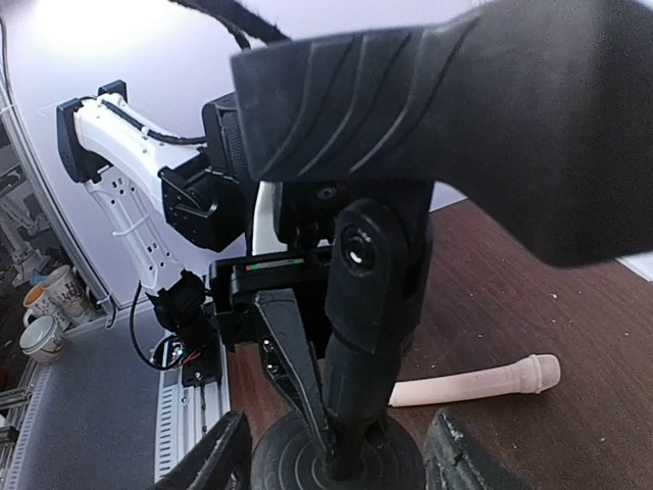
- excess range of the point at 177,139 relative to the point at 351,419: 18.7 centimeters.
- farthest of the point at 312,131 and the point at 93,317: The point at 93,317.
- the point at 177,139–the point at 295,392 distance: 25.4 centimeters.
